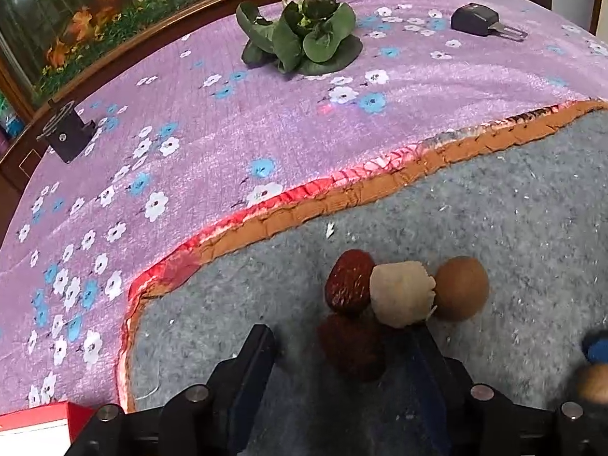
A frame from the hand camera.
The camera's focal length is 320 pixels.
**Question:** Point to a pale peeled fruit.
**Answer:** <399, 293>

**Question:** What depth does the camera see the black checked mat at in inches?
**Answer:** Black checked mat not found

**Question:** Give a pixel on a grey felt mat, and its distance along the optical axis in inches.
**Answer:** <536, 221>, 5.5 inches

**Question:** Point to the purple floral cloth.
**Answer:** <251, 132>

